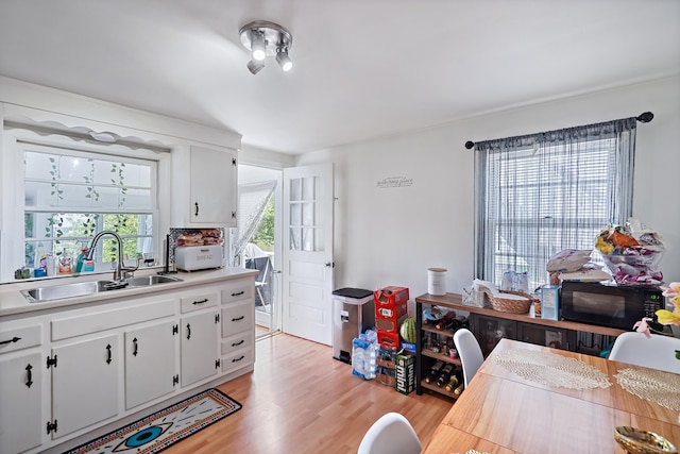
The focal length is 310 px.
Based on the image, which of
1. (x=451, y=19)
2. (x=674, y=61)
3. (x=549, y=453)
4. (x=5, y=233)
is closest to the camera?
(x=549, y=453)

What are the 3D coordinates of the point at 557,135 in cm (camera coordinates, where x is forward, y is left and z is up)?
(227, -159, 67)

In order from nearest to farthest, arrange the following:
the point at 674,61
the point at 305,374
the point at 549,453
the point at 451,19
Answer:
1. the point at 549,453
2. the point at 451,19
3. the point at 674,61
4. the point at 305,374

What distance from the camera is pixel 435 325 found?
258 centimetres

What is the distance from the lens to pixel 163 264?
9.81 feet

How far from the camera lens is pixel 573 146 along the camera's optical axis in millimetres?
2225

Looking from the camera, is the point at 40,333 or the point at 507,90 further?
the point at 507,90

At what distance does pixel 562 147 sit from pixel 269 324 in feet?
12.2

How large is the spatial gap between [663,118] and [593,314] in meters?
1.33

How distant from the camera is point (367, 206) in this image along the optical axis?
342cm

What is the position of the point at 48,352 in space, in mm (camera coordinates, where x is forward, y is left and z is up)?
(1827, 1716, -738)

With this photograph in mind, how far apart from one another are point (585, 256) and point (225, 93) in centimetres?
264

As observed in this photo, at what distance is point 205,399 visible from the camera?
2.51 metres

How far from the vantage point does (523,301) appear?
84.7 inches

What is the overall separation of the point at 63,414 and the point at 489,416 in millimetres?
2371

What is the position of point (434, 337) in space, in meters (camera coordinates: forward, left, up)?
(2.70, -0.82, -0.96)

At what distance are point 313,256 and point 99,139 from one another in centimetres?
227

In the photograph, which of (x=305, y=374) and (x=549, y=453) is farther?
(x=305, y=374)

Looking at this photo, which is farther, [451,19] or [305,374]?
[305,374]

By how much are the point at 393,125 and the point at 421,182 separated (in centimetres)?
59

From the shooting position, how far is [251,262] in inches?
175

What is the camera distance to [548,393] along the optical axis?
1231 millimetres

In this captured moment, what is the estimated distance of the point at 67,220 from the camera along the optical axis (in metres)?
2.51
